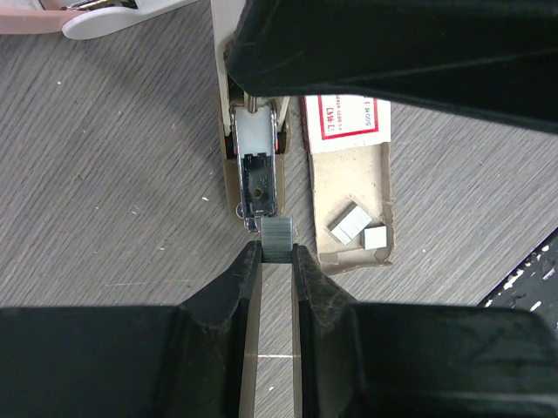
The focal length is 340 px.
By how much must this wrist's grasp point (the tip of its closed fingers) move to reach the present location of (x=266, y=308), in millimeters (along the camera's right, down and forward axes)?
(-5, 38, 43)

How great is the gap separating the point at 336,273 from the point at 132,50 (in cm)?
14.2

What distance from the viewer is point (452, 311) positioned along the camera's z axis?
0.116 feet

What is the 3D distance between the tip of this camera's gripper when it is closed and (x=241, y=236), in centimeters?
3.2

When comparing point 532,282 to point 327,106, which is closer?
point 327,106

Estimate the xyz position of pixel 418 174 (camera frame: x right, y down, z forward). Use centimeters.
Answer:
(7.3, -1.9, 17.9)

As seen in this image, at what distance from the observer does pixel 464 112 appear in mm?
62

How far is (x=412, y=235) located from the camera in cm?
19.0

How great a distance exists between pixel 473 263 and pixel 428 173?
0.219 ft

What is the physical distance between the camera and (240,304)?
0.268 feet

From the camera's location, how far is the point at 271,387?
211 millimetres

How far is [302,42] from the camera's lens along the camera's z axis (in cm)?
6.2

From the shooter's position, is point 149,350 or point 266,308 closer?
point 149,350

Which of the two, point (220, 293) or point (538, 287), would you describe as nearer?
point (220, 293)

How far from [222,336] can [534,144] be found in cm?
20.6

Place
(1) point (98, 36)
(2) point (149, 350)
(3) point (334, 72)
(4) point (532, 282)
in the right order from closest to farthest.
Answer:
(2) point (149, 350)
(3) point (334, 72)
(1) point (98, 36)
(4) point (532, 282)

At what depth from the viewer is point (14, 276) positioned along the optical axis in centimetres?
16.7

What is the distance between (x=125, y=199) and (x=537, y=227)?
0.229 m

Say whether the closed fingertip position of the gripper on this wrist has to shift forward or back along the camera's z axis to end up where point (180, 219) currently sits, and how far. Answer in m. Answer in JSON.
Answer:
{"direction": "forward", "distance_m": 0.020}

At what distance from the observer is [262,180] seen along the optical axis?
142 millimetres

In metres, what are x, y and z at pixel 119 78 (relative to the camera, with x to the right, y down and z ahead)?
(-0.069, -0.057, 0.146)

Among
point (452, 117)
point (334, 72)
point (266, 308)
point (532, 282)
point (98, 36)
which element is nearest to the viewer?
point (334, 72)

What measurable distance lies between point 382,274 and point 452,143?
0.263 ft

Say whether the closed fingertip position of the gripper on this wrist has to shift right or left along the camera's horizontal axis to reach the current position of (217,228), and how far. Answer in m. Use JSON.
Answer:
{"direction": "left", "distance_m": 0.029}

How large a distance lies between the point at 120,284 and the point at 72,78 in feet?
0.327

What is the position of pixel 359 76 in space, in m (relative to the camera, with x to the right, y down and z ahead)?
(0.016, -0.027, 0.069)

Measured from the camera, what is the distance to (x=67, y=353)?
0.105ft
